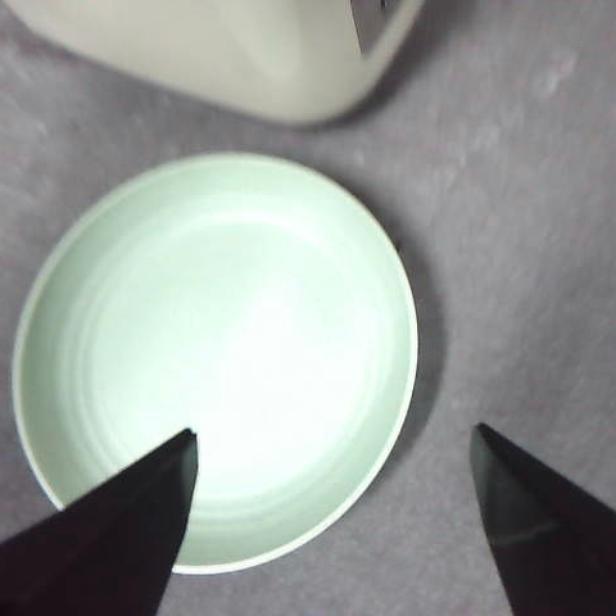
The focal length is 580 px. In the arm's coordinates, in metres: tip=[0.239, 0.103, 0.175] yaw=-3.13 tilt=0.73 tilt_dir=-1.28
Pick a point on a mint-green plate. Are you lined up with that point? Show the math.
Mint-green plate: pixel (227, 300)
Spot straight below the gripper: (412, 475)
Gap right in the image ≈ -0.091 m
Gap up in the image ≈ 0.087 m
Image right, in the arm's axes = (cos(yaw), sin(yaw)) = (cos(-3.13), sin(-3.13)) = (-1.000, -0.012)
Image up, in the arm's axes = (-sin(yaw), cos(yaw)) = (0.012, -1.000)
Move = gap right * image right + gap up * image up = -0.091 * (-1.000, -0.012) + 0.087 * (0.012, -1.000) = (0.092, -0.086) m
Target = tip + move = (0.239, 0.103) + (0.092, -0.086) = (0.331, 0.017) m
Distance to move = sqrt(0.092^2 + (-0.086)^2) = 0.126 m
Lined up (within 0.02 m)? 0.126 >= 0.02, so no
